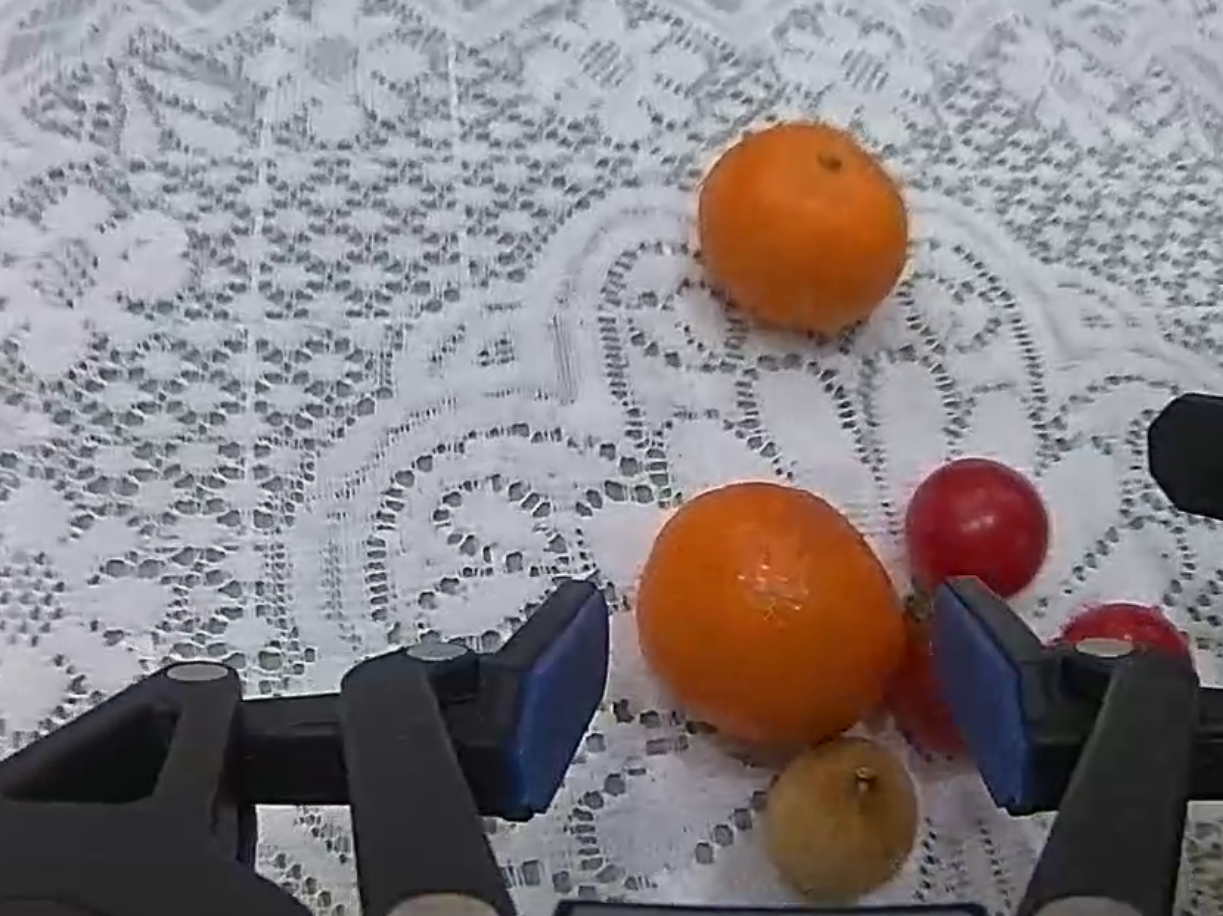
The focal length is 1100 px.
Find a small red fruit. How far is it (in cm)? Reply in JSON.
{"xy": [972, 518], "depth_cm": 20.6}
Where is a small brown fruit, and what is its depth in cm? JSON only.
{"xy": [841, 812], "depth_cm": 16.7}
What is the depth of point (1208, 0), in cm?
42.4
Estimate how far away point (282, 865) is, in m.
0.153
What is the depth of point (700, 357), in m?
0.240
